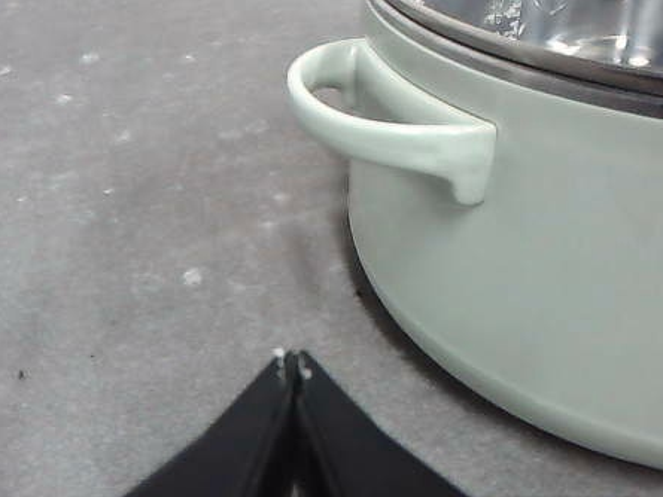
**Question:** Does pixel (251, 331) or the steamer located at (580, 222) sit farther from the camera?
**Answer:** The farther one is pixel (251, 331).

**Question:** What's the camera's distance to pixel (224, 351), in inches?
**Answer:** 11.0 inches from the camera.

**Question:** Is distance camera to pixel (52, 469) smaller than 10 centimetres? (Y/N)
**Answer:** N

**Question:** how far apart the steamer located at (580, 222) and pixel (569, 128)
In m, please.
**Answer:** Looks like 0.026 metres.

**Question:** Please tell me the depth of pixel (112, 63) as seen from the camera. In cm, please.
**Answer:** Depth: 51.8 centimetres.

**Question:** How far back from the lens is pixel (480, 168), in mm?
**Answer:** The camera is 186 millimetres from pixel (480, 168).

